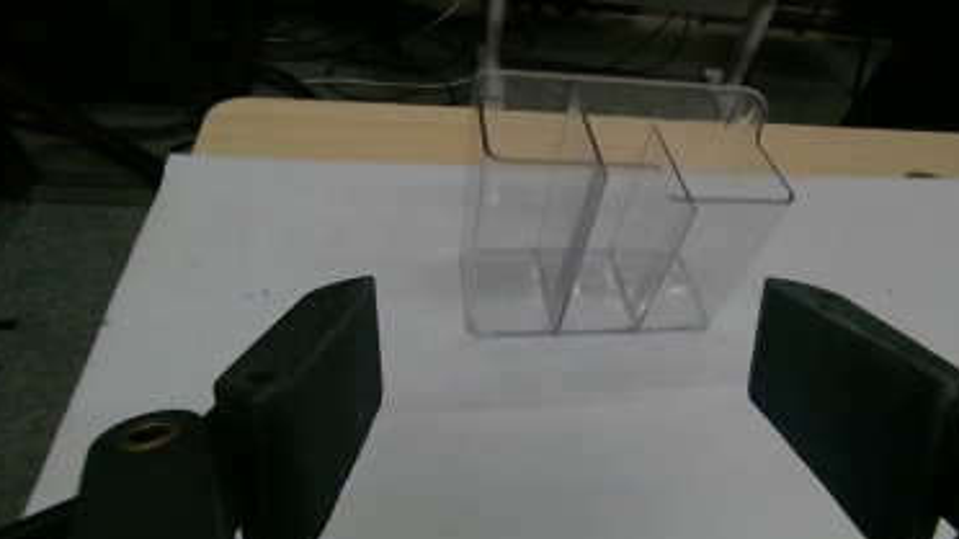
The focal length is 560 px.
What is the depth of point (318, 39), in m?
1.571
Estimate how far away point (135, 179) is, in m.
1.148
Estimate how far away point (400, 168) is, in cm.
33.5
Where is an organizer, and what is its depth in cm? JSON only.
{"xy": [632, 194], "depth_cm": 21.9}
